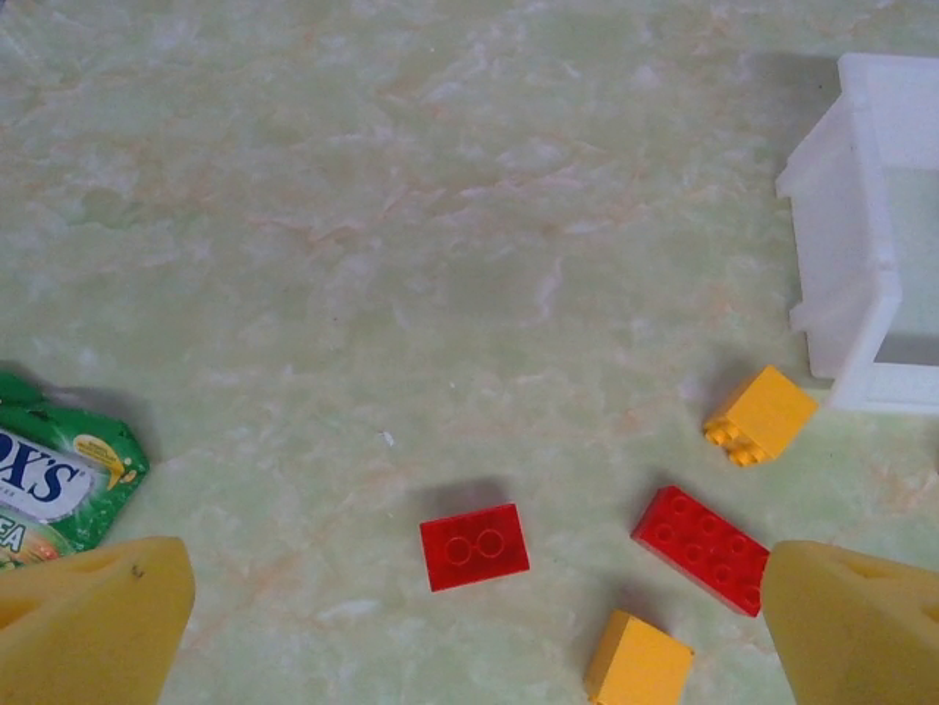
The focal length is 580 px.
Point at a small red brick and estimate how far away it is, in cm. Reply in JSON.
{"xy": [474, 545], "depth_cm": 27.7}
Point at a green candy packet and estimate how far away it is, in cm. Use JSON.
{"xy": [52, 485], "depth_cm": 28.4}
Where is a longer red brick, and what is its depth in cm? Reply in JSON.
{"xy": [700, 548], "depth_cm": 27.7}
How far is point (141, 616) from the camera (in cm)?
8.2
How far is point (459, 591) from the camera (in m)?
0.290
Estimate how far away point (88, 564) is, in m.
0.080
